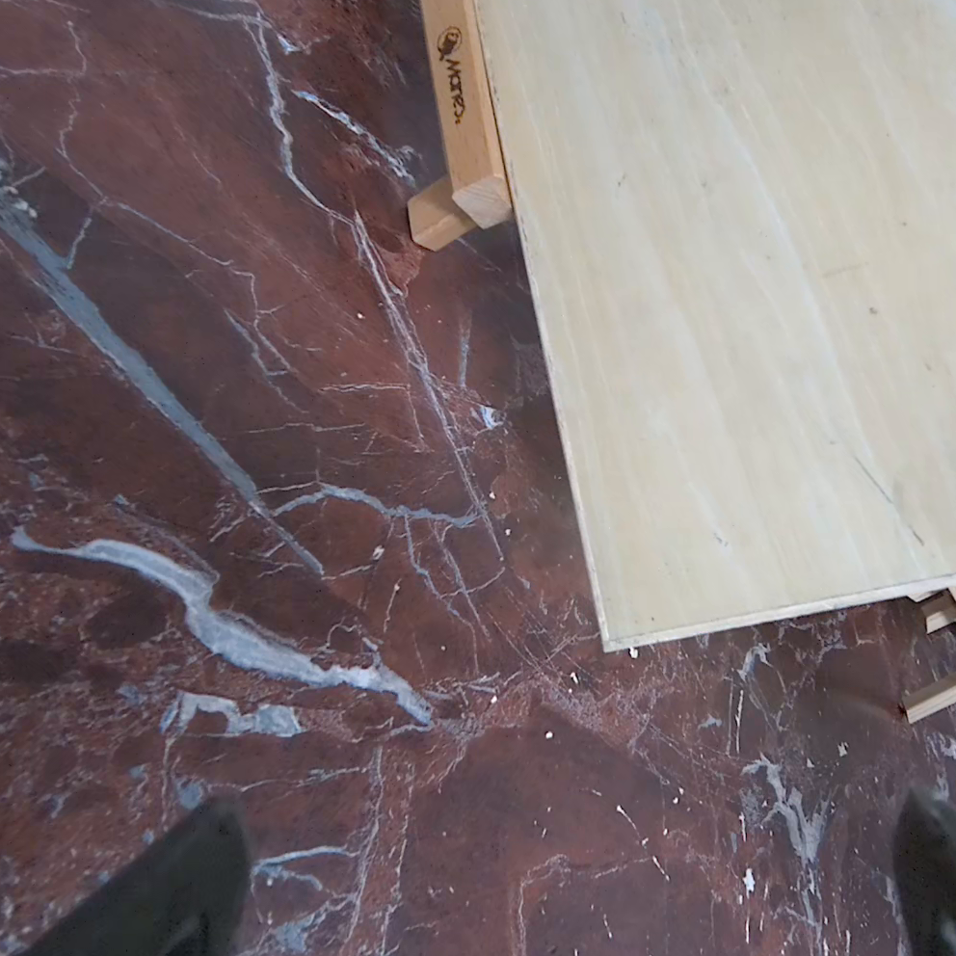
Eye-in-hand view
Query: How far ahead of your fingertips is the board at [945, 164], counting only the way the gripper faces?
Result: ~5.9 inches
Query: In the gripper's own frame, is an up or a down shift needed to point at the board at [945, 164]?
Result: up
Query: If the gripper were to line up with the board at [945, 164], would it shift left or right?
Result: right
